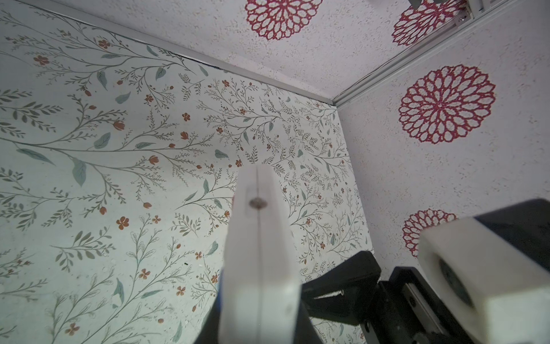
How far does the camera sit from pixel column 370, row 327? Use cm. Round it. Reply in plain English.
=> The range from the camera to pixel column 370, row 327 is 16 cm.
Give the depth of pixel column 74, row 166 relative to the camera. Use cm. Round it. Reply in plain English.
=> From the lens, pixel column 74, row 166 is about 28 cm away.
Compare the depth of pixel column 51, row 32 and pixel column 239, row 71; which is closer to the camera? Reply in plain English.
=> Between pixel column 51, row 32 and pixel column 239, row 71, the one closer to the camera is pixel column 51, row 32.
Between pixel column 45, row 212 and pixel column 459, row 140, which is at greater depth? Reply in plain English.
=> In terms of distance to the camera, between pixel column 45, row 212 and pixel column 459, row 140 the larger belongs to pixel column 459, row 140.
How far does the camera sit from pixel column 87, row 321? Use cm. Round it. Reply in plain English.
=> Pixel column 87, row 321 is at a depth of 25 cm.
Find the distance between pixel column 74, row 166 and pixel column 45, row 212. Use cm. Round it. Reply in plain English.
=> Pixel column 74, row 166 and pixel column 45, row 212 are 6 cm apart.
